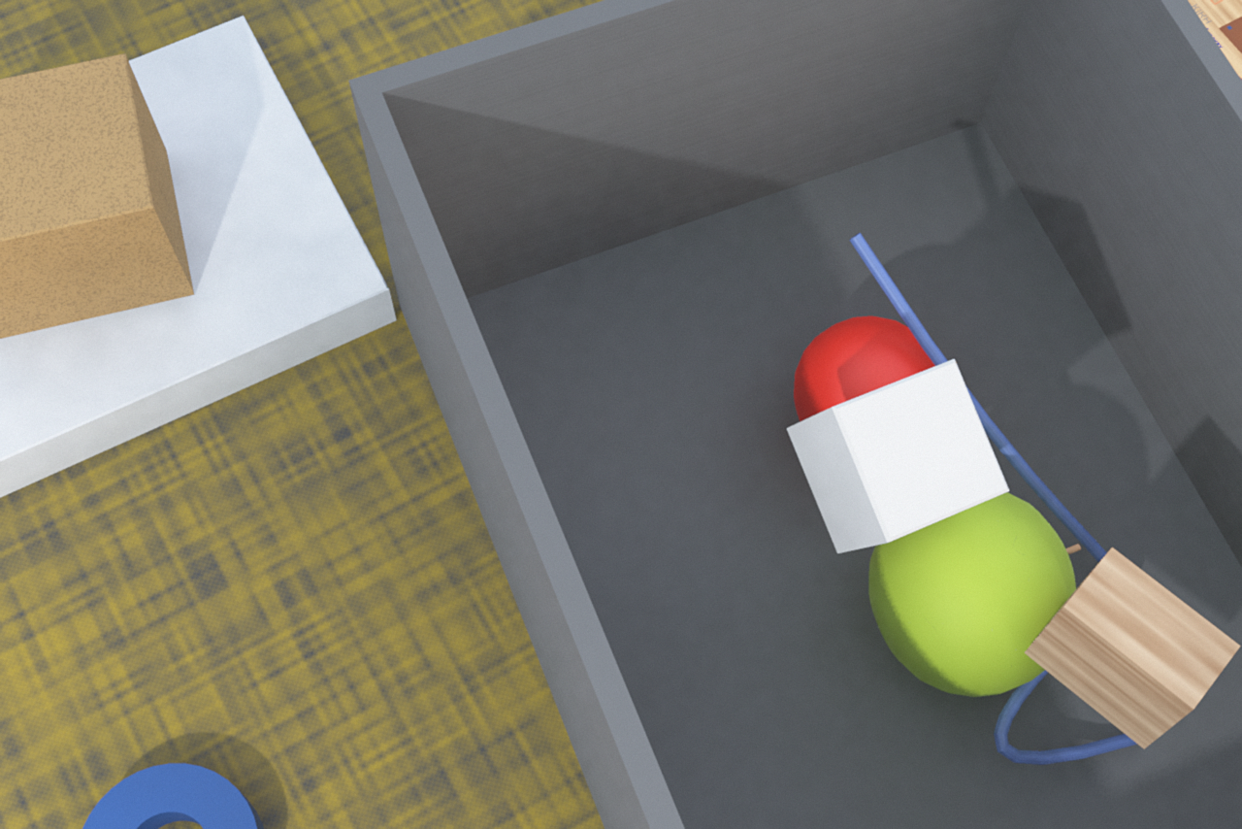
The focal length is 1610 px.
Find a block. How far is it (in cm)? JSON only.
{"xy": [1132, 649], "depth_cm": 54.5}
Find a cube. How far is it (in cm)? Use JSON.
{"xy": [898, 458], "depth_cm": 55.7}
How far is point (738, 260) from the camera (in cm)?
74.0
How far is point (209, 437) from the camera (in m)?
0.702
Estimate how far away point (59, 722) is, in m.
0.650
